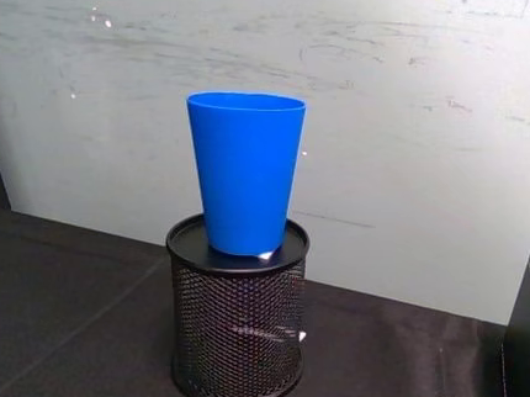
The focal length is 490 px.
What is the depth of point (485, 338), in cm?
38.5
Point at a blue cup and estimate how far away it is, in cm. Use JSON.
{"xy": [244, 133], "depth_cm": 23.4}
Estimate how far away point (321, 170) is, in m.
0.69
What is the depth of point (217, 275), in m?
0.25
